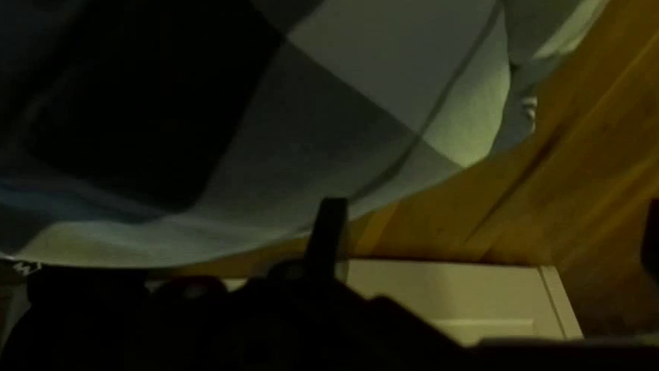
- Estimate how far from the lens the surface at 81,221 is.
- Maybe 8.3 in.
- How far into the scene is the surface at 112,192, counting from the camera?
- 7.2 in from the camera.
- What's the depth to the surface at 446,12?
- The surface at 446,12 sits about 8.2 in away.
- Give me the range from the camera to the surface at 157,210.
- Around 7.7 in.
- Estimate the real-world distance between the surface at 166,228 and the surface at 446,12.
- My estimate is 5.3 in.
